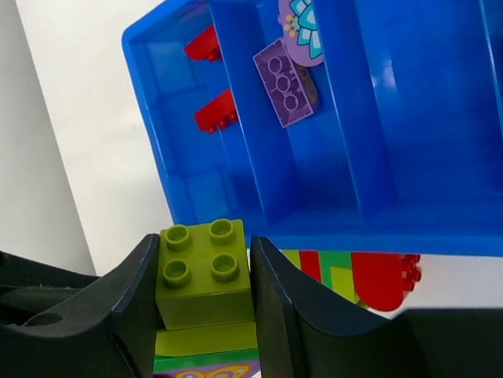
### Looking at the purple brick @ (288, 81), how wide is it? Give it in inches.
1.4

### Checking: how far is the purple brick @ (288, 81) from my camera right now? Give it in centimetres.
30.6

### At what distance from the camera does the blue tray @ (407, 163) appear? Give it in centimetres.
28.1

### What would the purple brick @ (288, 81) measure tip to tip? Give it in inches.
2.5

